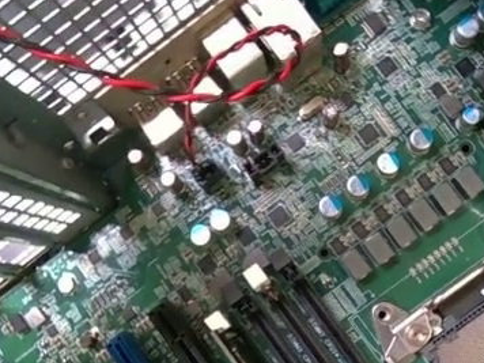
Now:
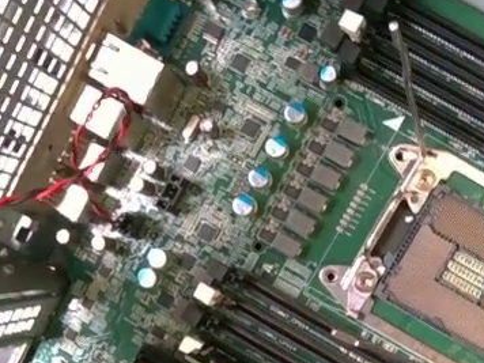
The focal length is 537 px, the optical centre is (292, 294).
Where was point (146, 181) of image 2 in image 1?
[243, 139]
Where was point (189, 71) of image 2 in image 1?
[336, 51]
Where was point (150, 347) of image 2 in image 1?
[170, 305]
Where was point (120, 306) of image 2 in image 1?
[157, 251]
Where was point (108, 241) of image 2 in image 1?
[176, 181]
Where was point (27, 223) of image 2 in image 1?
[108, 126]
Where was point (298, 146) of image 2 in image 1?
[407, 172]
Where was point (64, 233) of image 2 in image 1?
[137, 153]
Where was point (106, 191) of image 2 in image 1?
[196, 130]
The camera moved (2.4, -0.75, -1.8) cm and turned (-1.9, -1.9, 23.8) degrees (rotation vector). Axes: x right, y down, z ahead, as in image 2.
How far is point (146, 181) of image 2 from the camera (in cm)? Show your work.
Match in image 1: (243, 139)
Lens distortion: small
Without the rotation = (243, 139) rotated by (1.9, 1.9, -23.8) degrees = (198, 150)
Parallax in x = 198 - 146 = 52 px
Pixels from centre = 198 - 292 = -94 px
Depth = (focal length * move right - pixels from centre * move ahead) / parallax = (537 * 2.4 - (-94) * (-1.8)) / 52 = (1288.8 - 169.2) / 52 = 1119.6 / 52 = 21.5 cm
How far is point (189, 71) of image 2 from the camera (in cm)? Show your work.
Match in image 1: (336, 51)
Lens distortion: small
Without the rotation = (336, 51) rotated by (1.9, 1.9, -23.8) degrees = (247, 29)
Parallax in x = 247 - 189 = 58 px
Pixels from centre = 247 - 292 = -45 px
Depth = (focal length * move right - pixels from centre * move ahead) / parallax = (537 * 2.4 - (-45) * (-1.8)) / 58 = (1288.8 - 81) / 58 = 1207.8 / 58 = 20.8 cm
